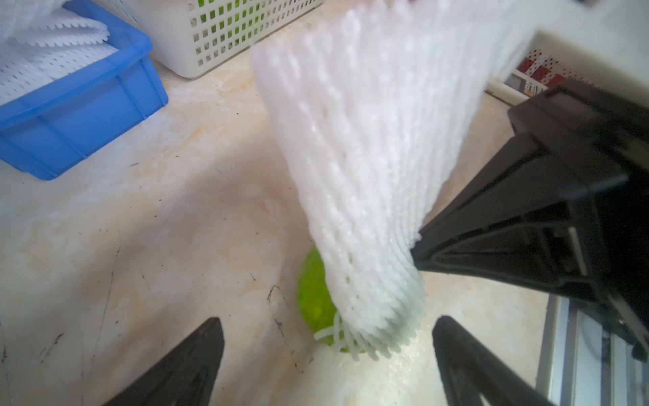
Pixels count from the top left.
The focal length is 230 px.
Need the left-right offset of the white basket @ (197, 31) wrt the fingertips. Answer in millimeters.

Left: 121 mm

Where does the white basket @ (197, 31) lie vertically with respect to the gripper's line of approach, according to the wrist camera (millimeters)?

Up: 123 mm

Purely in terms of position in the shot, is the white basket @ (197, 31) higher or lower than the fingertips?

Higher

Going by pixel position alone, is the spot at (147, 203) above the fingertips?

Yes

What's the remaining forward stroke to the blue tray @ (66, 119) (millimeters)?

113 mm

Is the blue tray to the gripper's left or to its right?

Left

